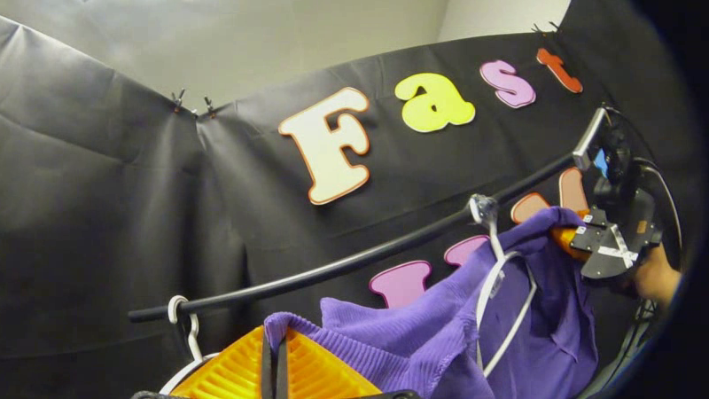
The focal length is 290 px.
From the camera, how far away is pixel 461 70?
80.0 cm

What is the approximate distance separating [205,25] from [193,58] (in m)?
0.234

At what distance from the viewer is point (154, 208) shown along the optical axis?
1.366ft

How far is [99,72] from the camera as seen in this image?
37.9cm

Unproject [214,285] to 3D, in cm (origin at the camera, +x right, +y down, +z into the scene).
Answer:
(-25.6, 19.3, 46.9)

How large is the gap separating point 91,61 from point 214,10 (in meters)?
1.006

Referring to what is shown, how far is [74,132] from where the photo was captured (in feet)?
0.918

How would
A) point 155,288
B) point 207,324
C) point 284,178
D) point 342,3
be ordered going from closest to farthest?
1. point 155,288
2. point 207,324
3. point 284,178
4. point 342,3

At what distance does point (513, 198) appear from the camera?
0.302 meters

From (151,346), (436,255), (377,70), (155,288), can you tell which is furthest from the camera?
(377,70)

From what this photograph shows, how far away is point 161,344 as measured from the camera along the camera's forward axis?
282 mm

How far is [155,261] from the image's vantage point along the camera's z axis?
361 mm

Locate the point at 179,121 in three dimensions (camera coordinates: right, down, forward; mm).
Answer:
(-481, -255, 658)

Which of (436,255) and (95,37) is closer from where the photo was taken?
(436,255)

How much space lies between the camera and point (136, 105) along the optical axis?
49.0cm

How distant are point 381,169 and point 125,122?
60.9 centimetres

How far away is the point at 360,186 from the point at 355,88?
355 millimetres

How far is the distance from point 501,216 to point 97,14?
1878 millimetres

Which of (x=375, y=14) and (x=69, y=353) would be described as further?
(x=375, y=14)

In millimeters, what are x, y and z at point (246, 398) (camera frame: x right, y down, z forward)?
(-29, 78, 69)

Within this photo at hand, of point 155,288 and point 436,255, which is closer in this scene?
point 155,288

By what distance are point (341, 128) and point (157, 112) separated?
496 mm

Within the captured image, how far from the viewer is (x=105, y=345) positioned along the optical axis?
0.645 feet
